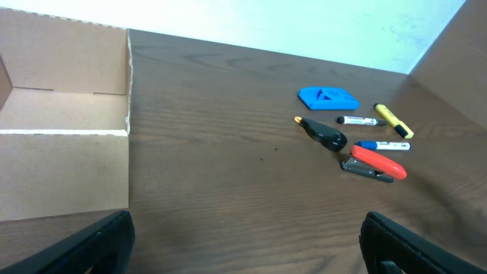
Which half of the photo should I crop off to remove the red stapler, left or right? right
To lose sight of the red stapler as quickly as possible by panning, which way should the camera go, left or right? left
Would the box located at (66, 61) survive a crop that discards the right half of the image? yes
